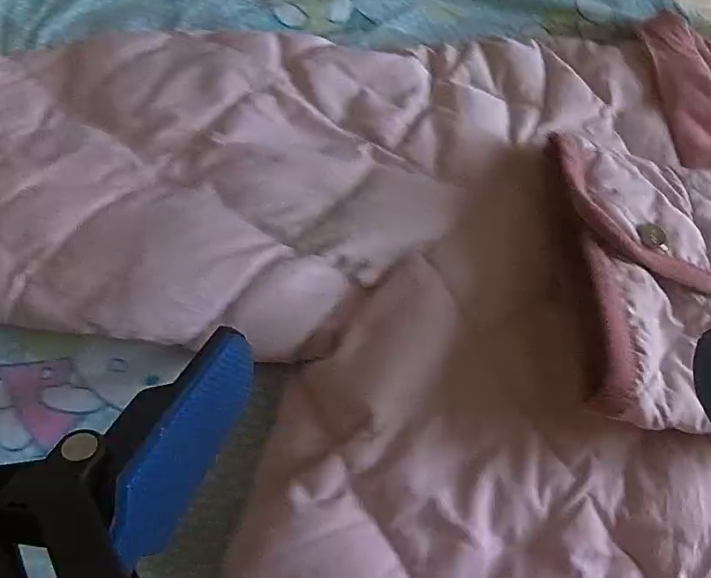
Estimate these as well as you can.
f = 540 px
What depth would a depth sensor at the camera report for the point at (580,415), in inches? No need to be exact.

8

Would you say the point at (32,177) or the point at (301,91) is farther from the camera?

point at (301,91)

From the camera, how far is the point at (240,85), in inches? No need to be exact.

10

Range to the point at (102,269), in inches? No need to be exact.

8

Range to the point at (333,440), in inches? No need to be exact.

7

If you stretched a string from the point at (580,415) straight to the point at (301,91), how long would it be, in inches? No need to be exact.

8

